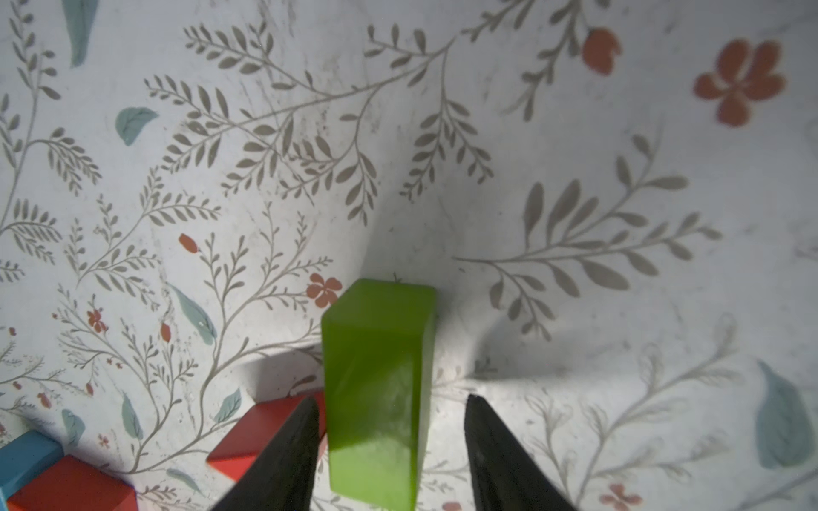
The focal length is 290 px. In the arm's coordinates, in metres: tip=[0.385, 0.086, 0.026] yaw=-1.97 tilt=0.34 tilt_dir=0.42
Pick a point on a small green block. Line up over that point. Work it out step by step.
Small green block: at (376, 388)
Going straight down, the gripper lands at: (398, 414)
Offset right in the image: about -0.003 m
Offset up in the image: about 0.018 m
Image right, in the arm's axes = (cos(yaw), sin(yaw)) = (cos(-1.97), sin(-1.97)) = (-0.389, -0.921)
Image up, in the arm's axes = (-sin(yaw), cos(yaw)) = (0.921, -0.389)
Move = offset right * image right + offset up * image up = -0.003 * (-0.389, -0.921) + 0.018 * (0.921, -0.389) = (0.018, -0.004) m
Target = tip + move = (0.385, 0.086) + (0.018, -0.004) = (0.403, 0.082) m
Length of the move = sqrt(0.018^2 + (-0.004)^2) = 0.018 m
Lined up to begin with (within 0.02 m)? 0.018 < 0.02, so yes
